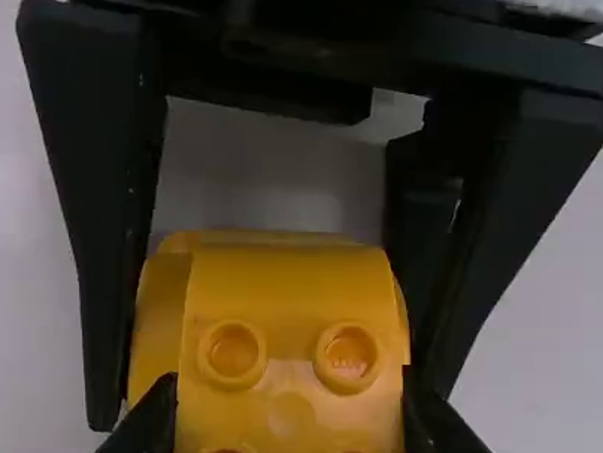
Estimate the extra distance from the camera to the spot at pixel (x=415, y=196) compared with the spot at pixel (x=82, y=35). Report lengths in cm.
4.6 cm
How far into the scene is the spot at pixel (x=569, y=59), counting from the camera? Report lengths in cm.
9.3 cm
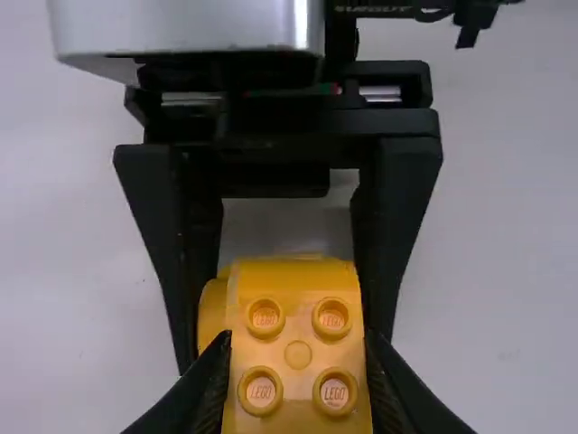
Estimate the extra distance from the camera to the spot at pixel (x=373, y=33) compared with the spot at pixel (x=293, y=279). Report lengths in cm.
15.9 cm
How far into the scene is the spot at pixel (x=89, y=129), counting from the camera? Report lengths in cm.
21.7 cm
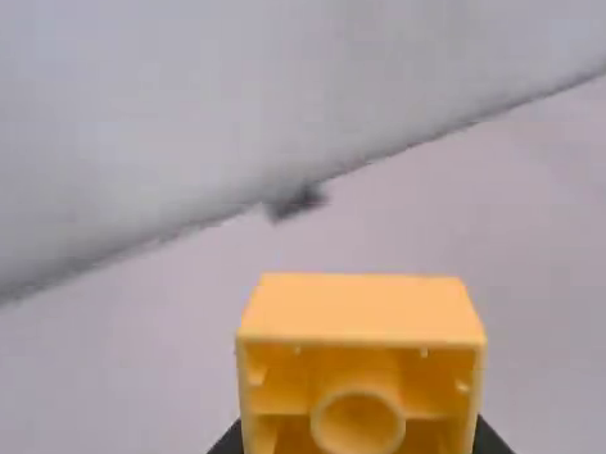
How far into the scene is the spot at pixel (x=367, y=389), counting from the camera? Report lengths in cm.
6.7 cm
